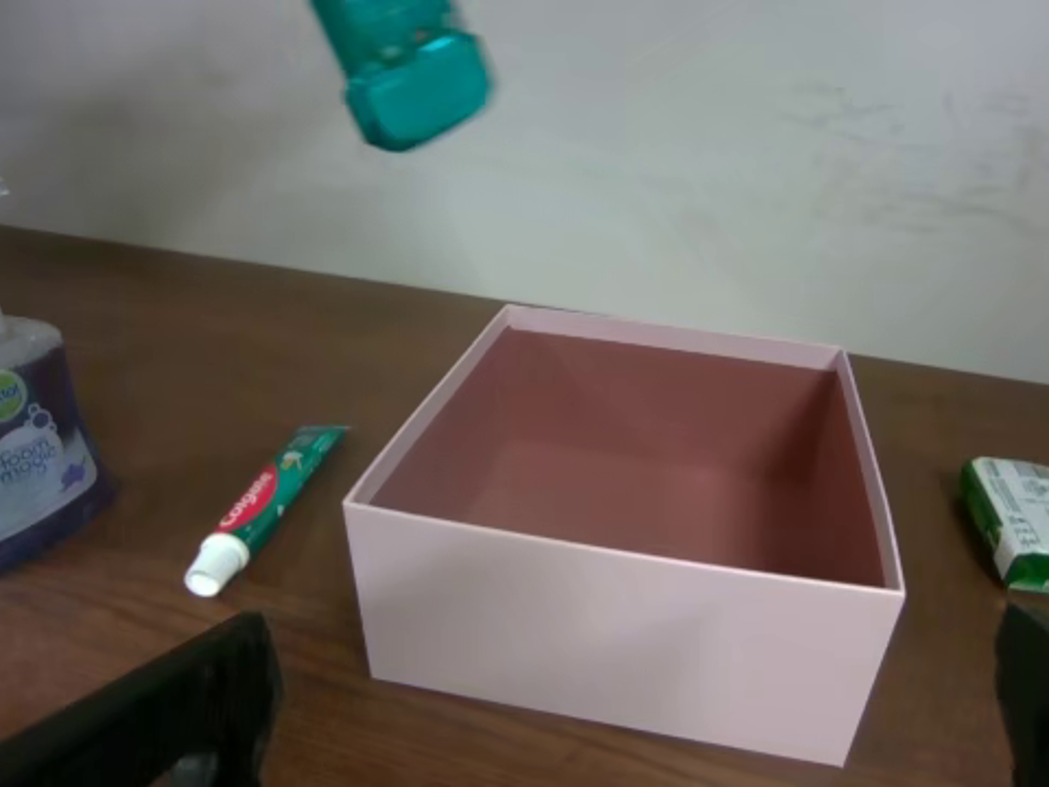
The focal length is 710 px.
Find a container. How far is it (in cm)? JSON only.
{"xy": [691, 621], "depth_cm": 25.1}
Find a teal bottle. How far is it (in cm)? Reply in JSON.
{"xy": [409, 53], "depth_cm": 29.7}
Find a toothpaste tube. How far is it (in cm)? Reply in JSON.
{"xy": [243, 532], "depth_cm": 33.8}
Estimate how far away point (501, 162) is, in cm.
60.9
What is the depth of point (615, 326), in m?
0.403
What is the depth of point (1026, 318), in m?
0.566
